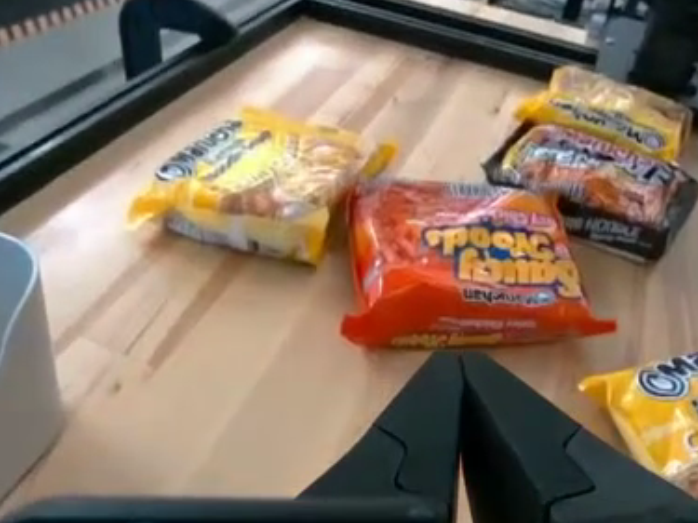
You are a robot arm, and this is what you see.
Operator: quick q: point (x=397, y=456) farther from cam than point (x=544, y=352)? Format: JSON
Robot: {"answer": false}
Operator: What distance separates point (x=161, y=105) from the camera? (Unit: meters) Format: JSON
Robot: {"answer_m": 0.470}
Operator: What is the true 3D distance from point (x=161, y=105) to point (x=380, y=382)? (Unit: meters) Format: JSON
Robot: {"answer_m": 0.296}
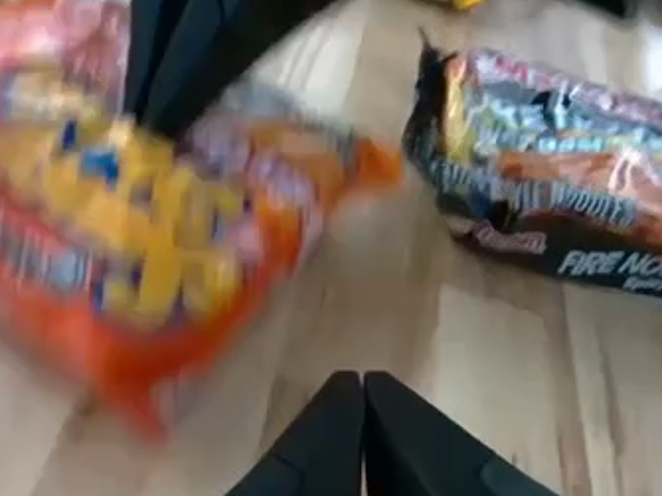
Operator: quick q: point (x=46, y=101) farther from cam than point (x=131, y=283)? Format: JSON
Robot: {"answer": true}
Operator: What distance separates point (x=234, y=238) from the camera? (Unit: meters) Format: JSON
Robot: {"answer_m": 0.157}
Operator: What is the true 3D distance from point (x=329, y=186) to point (x=234, y=238)? (Unit: meters) Format: JSON
Robot: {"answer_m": 0.037}
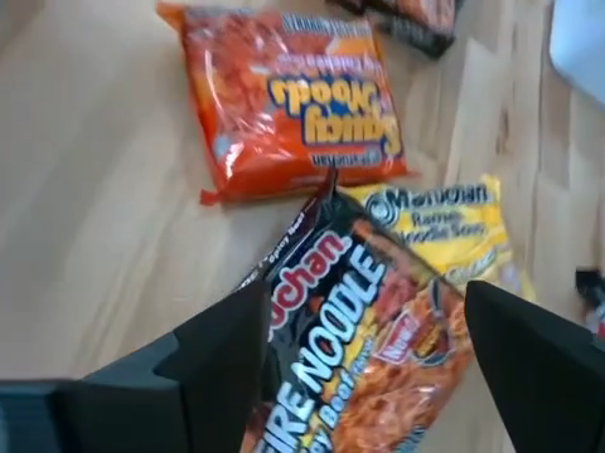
Operator: quick q: point (x=3, y=165) farther from cam than point (x=558, y=47)? Format: JSON
Robot: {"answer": false}
Operator: What distance separates point (x=432, y=418) from the camera? (Unit: meters) Format: JSON
Robot: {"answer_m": 0.190}
Operator: What is the true 3D distance from point (x=154, y=81) to point (x=558, y=47)? (Unit: meters) Format: JSON
Robot: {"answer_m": 0.388}
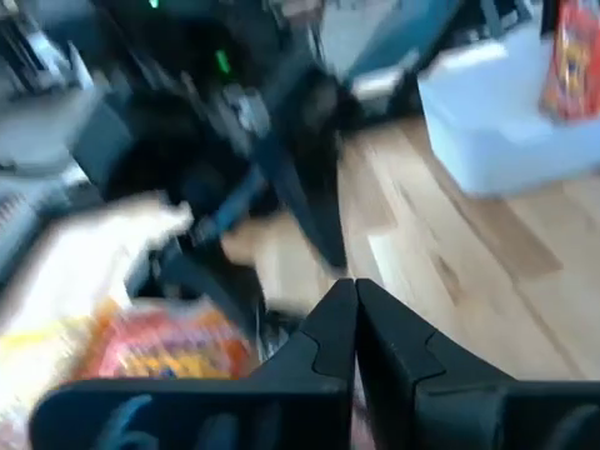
Operator: quick q: point (x=56, y=305) farther from cam than point (x=493, y=165)? Format: JSON
Robot: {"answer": true}
Operator: What distance separates point (x=18, y=398) from the camera? (Unit: meters) Format: JSON
Robot: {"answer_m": 0.351}
Operator: What is the true 3D distance from point (x=493, y=165) to point (x=488, y=314)? (Unit: meters) Format: JSON
Robot: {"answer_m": 0.139}
